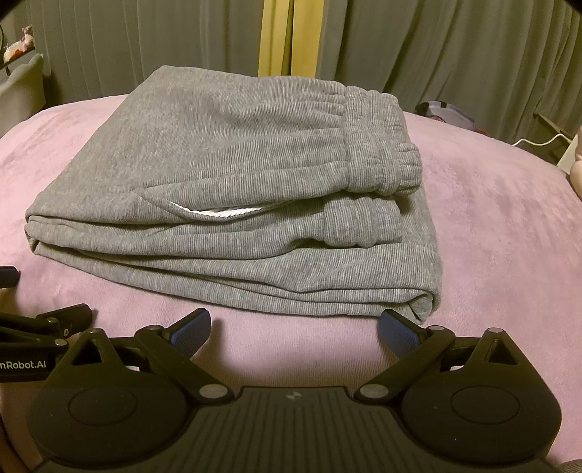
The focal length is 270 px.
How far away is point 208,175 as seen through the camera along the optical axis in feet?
0.504

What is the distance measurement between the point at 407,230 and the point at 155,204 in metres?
0.152

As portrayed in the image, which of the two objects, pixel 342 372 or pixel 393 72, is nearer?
pixel 342 372

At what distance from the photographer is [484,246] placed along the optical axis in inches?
7.85

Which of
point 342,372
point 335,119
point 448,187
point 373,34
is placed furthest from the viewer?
point 373,34

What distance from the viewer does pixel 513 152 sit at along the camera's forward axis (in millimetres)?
361

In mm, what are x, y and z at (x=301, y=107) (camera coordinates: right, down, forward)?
(8, -102, 200)

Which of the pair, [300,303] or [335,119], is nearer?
[300,303]

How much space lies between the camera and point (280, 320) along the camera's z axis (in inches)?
6.05

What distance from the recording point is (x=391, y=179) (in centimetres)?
14.7

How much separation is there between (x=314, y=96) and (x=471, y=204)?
0.613 ft

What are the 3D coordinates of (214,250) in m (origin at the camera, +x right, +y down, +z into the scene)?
(-0.042, 0.007, 0.147)

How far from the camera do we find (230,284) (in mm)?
154

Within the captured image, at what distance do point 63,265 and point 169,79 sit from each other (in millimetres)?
217

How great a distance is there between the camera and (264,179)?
0.146 metres

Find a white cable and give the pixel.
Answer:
[540, 144]

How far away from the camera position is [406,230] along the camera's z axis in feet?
0.530

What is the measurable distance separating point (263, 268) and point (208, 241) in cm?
3.4

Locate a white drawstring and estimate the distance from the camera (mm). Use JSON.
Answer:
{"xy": [215, 212], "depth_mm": 146}
